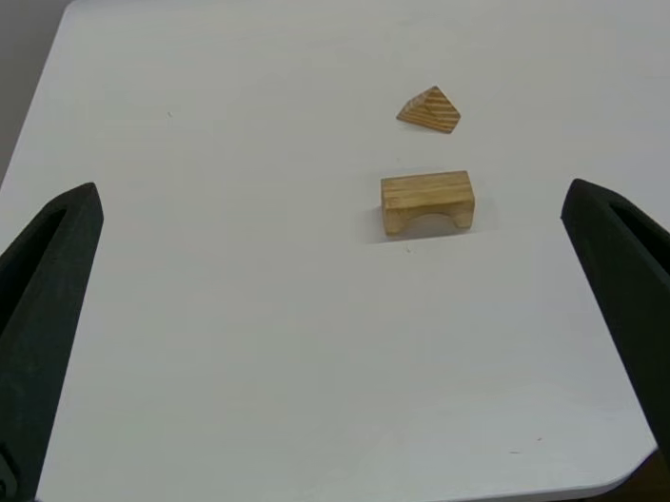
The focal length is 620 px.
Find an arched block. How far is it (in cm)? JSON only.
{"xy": [426, 202], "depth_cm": 41.3}
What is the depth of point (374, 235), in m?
0.438
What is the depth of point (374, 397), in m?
0.359
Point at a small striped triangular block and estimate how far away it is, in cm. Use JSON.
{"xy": [431, 109], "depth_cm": 49.9}
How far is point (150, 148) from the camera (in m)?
0.527
